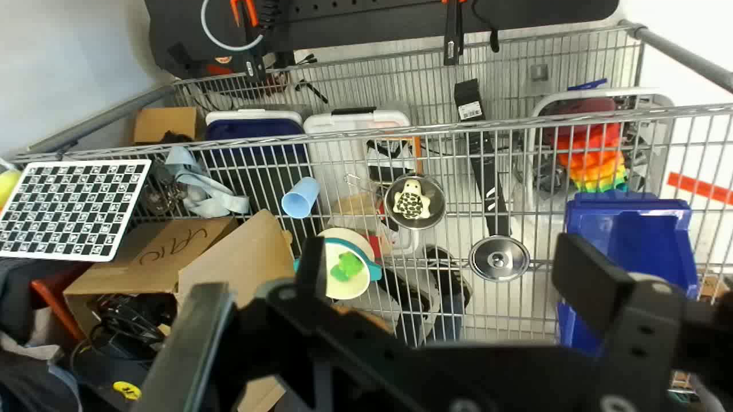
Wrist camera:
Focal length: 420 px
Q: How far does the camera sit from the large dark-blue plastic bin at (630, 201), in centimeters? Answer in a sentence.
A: The large dark-blue plastic bin at (630, 201) appears at a camera distance of 55.6cm.
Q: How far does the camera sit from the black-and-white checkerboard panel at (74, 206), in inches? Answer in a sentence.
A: Along the camera's viewing axis, the black-and-white checkerboard panel at (74, 206) is 30.6in out.
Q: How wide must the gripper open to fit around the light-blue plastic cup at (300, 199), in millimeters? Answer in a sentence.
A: The light-blue plastic cup at (300, 199) has a width of 46mm.
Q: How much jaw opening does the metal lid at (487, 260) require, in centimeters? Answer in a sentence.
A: To grasp the metal lid at (487, 260), the gripper must open about 9.7cm.
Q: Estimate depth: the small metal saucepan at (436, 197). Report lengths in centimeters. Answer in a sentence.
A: The camera is separated from the small metal saucepan at (436, 197) by 65.3cm.
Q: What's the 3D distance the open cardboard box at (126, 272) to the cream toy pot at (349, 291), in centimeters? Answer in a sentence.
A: As the crow flies, the open cardboard box at (126, 272) to the cream toy pot at (349, 291) is 38.2cm.
